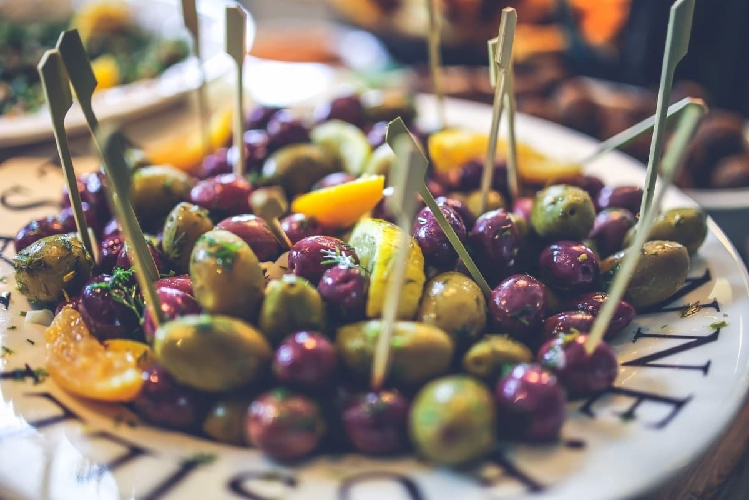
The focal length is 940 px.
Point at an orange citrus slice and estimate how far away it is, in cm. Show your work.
Pixel: (92, 360)
Edge pixels: (44, 334), (140, 387)
Apparent size = √((140 − 44)² + (387 − 334)²) = 110 px
Physical size ≈ 2.7 cm
Depth = focal length × physical size ÷ apparent size = 940 × 2.7 ÷ 110 = 23.1 cm
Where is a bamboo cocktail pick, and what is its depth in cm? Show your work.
Pixel: (645, 221)
Edge pixels: (589, 354), (697, 102)
Apparent size = √((697 − 589)² + (354 − 102)²) = 274 px
Physical size ≈ 6.2 cm
Depth = focal length × physical size ÷ apparent size = 940 × 6.2 ÷ 274 = 21.3 cm
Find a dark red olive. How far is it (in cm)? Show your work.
Pixel: (530, 404)
Edge pixels: (518, 365), (542, 440)
Apparent size = √((542 − 518)² + (440 − 365)²) = 79 px
Physical size ≈ 1.8 cm
Depth = focal length × physical size ÷ apparent size = 940 × 1.8 ÷ 79 = 21.4 cm
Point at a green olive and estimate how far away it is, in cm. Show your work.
Pixel: (212, 352)
Edge pixels: (153, 344), (269, 359)
Apparent size = √((269 − 153)² + (359 − 344)²) = 117 px
Physical size ≈ 2.7 cm
Depth = focal length × physical size ÷ apparent size = 940 × 2.7 ÷ 117 = 21.7 cm
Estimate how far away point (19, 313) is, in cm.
25.7
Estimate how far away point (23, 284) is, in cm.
25.6
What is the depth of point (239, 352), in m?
0.217
